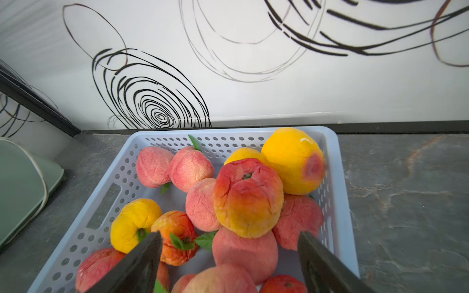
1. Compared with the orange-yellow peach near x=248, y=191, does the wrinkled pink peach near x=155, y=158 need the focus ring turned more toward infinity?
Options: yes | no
yes
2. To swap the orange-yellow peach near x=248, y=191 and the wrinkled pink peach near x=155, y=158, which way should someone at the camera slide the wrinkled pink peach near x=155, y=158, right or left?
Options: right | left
right
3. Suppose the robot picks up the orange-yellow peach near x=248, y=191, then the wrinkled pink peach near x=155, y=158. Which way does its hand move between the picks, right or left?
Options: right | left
left
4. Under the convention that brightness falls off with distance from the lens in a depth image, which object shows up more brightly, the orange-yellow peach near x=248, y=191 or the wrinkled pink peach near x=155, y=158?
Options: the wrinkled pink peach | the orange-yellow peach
the orange-yellow peach
